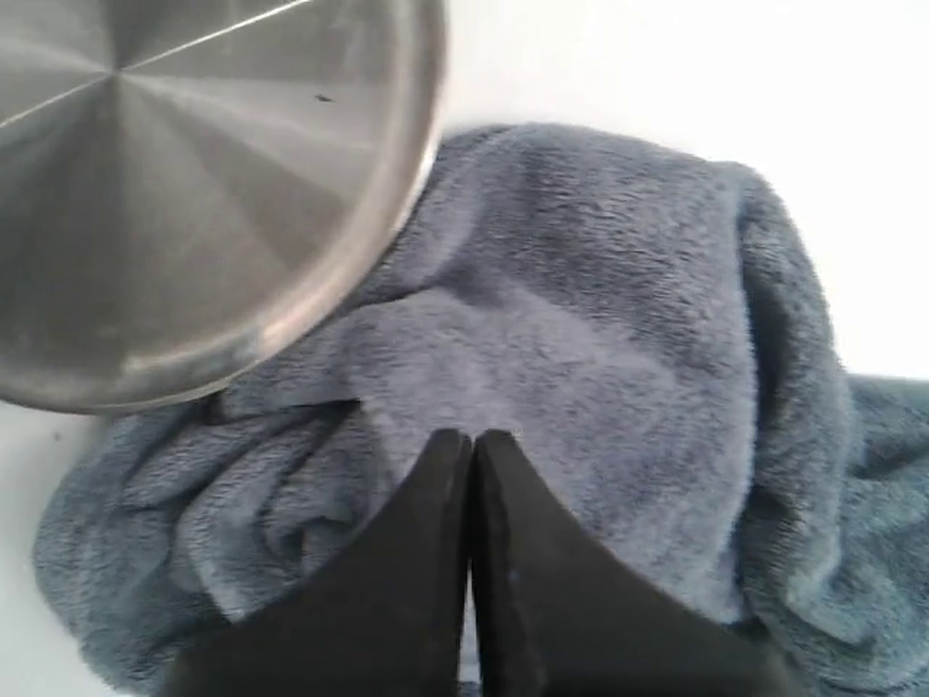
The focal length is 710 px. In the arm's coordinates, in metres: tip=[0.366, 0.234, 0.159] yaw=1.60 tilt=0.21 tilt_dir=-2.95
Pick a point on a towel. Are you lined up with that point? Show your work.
Towel: pixel (581, 334)
Going straight down, the gripper lands at: (474, 403)
Offset right in the image ≈ 0.031 m
Offset up in the image ≈ 0.016 m
Image right, in the arm's axes = (cos(yaw), sin(yaw)) = (cos(1.60), sin(1.60)) = (-0.029, 1.000)
Image up, in the arm's axes = (-sin(yaw), cos(yaw)) = (-1.000, -0.029)
Move = offset right × image right + offset up × image up = 0.031 × (-0.029, 1.000) + 0.016 × (-1.000, -0.029) = (-0.017, 0.031) m
Target = tip + move = (0.366, 0.234) + (-0.017, 0.031) = (0.349, 0.265) m
Distance to move = √((-0.017)² + 0.031²) = 0.035 m
Lined up (within 0.02 m)? 0.035 ≥ 0.02, so no
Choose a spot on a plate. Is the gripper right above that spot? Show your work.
Plate: pixel (189, 174)
Going straight down, the gripper lands at: (474, 403)
Offset right in the image ≈ -0.113 m
Offset up in the image ≈ 0.064 m
Image right, in the arm's axes = (cos(yaw), sin(yaw)) = (cos(1.60), sin(1.60)) = (-0.029, 1.000)
Image up, in the arm's axes = (-sin(yaw), cos(yaw)) = (-1.000, -0.029)
Move = offset right × image right + offset up × image up = -0.113 × (-0.029, 1.000) + 0.064 × (-1.000, -0.029) = (-0.061, -0.115) m
Target = tip + move = (0.366, 0.234) + (-0.061, -0.115) = (0.305, 0.119) m
Distance to move = √((-0.061)² + (-0.115)²) = 0.130 m
Lined up (within 0.02 m)? 0.130 ≥ 0.02, so no
